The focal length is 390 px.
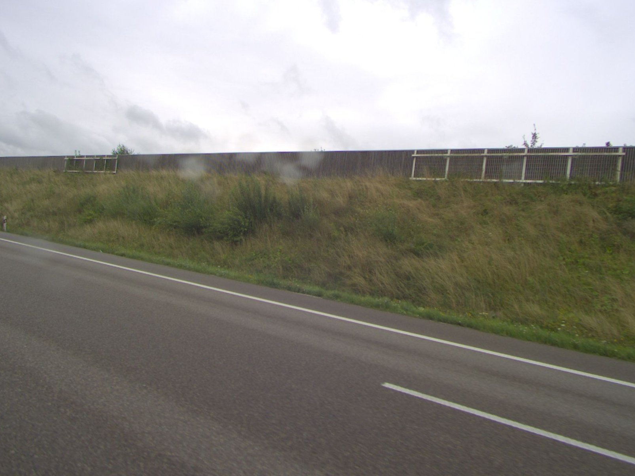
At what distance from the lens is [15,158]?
2107 inches

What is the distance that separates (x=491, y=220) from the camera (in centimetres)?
1888

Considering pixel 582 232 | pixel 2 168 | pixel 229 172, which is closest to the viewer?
pixel 582 232

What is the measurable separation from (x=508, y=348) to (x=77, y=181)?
4353 centimetres

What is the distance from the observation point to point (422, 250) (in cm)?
1749

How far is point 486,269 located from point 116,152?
4236cm

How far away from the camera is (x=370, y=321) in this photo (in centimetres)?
956

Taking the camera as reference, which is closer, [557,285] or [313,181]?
[557,285]

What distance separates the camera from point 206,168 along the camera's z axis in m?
34.6

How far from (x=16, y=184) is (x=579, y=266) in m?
53.3

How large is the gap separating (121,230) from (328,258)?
1566 cm

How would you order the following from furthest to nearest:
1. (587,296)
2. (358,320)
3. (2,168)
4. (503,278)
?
(2,168)
(503,278)
(587,296)
(358,320)

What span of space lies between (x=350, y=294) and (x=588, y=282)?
8.56 metres

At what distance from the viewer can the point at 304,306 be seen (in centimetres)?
1050

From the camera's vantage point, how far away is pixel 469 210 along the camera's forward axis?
19865 mm

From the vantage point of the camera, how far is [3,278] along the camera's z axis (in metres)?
8.38

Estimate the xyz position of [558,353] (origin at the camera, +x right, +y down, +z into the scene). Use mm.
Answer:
(5389, 2495, 8870)

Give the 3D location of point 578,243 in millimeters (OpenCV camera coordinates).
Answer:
(10638, 238, 16355)

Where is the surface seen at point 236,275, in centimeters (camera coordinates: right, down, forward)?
(-345, 155, 1647)

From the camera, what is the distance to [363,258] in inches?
702

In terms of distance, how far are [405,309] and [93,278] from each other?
911 cm

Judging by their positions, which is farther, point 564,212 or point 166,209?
point 166,209

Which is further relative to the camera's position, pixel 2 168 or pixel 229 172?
pixel 2 168
